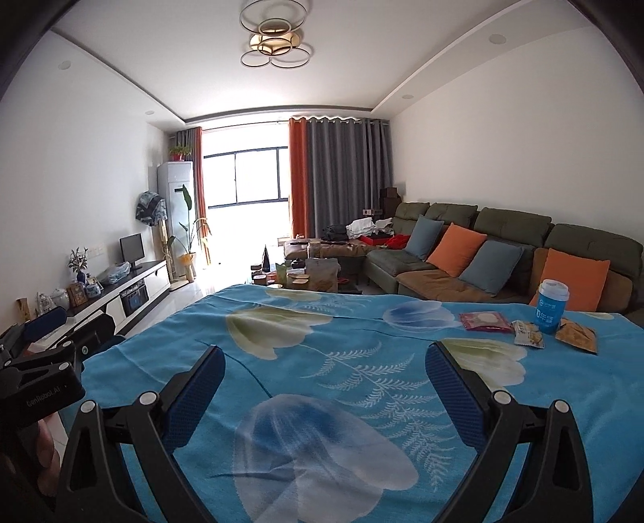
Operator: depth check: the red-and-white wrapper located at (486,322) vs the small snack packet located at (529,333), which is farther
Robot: My answer is the red-and-white wrapper.
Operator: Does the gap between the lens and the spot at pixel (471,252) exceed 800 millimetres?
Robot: Yes
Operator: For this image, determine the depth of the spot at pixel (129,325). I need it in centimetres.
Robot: Approximately 165.2 centimetres.
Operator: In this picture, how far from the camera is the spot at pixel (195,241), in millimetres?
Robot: I'd estimate 3188 millimetres.
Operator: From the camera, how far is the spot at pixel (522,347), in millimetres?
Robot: 247 millimetres, roughly.
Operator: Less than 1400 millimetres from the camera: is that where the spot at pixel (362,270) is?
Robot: No
